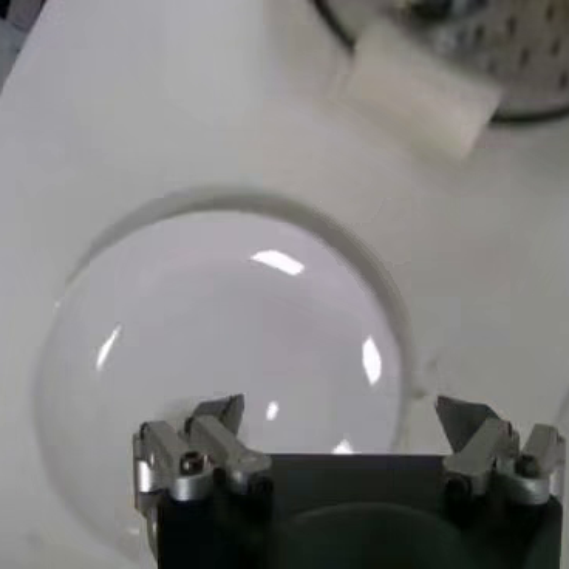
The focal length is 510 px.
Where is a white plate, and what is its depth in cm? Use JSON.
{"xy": [221, 306], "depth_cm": 44.8}
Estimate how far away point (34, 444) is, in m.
0.433
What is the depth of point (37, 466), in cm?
43.4
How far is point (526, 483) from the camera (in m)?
0.145
